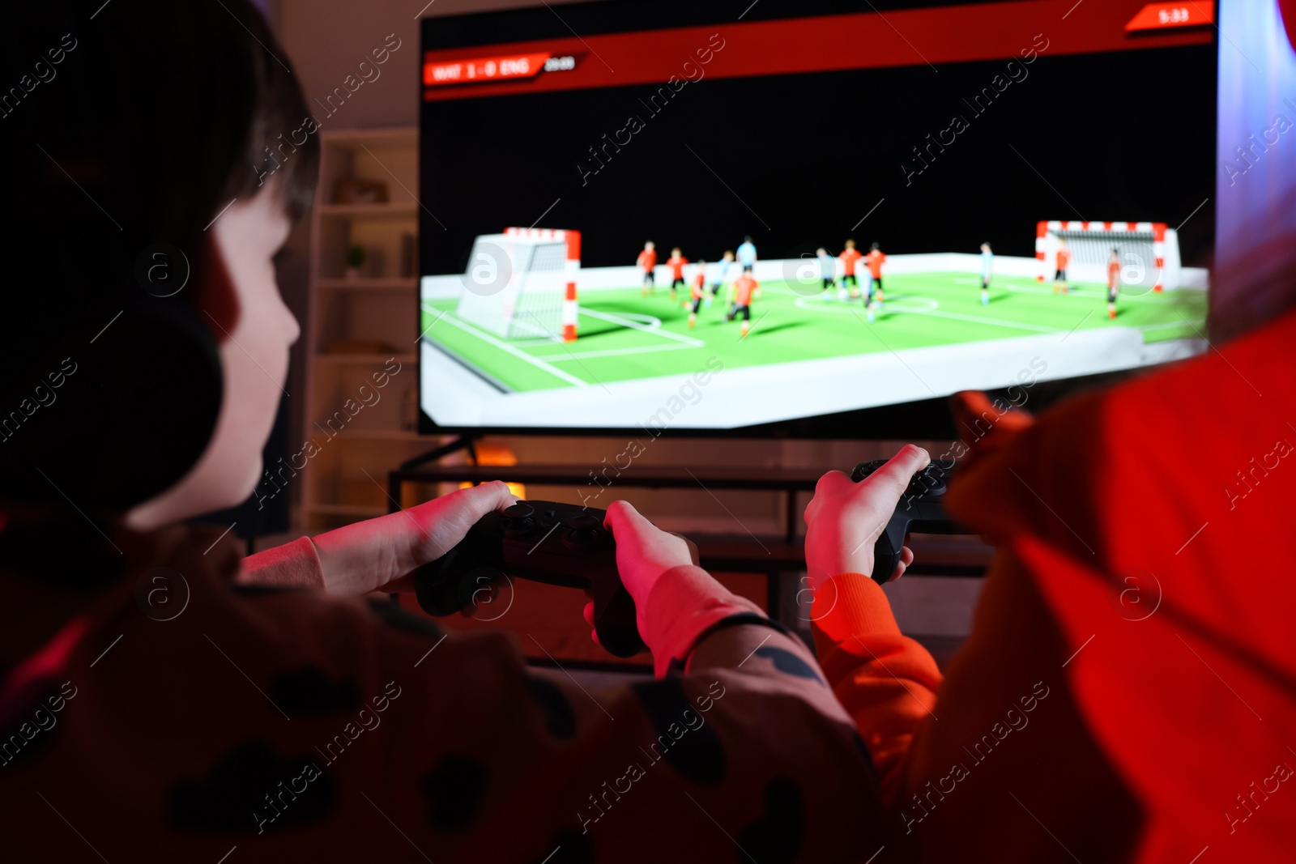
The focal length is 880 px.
Estimate how far point (803, 717) lies from the white shelving unit at (362, 329) in the physical scene. Measure in inches. Leave out the unit.
Answer:
95.0
Estimate how far the black game controller at (538, 559) lies from point (1118, 404) in the physical scene. Measure in inches. Leave out the unit.
Answer:
14.4
Estimate how far point (194, 206) lies from point (146, 545) in the physical scene. Measure in inches. Leave out the unit.
Answer:
6.0
From this vantage point, how far off is the black game controller at (538, 559)? Measure in inches. Leave out the unit.
Answer:
23.4
What is the distance between the camera and point (146, 545)? Measure in inches. Leave out the unit.
Answer:
15.4
What is the depth value of the white shelving unit? Measure in inches. Leave out the unit.
Answer:
102.9
Depth to point (803, 717), please. Measure in inches. Leave out the unit.
Answer:
16.9
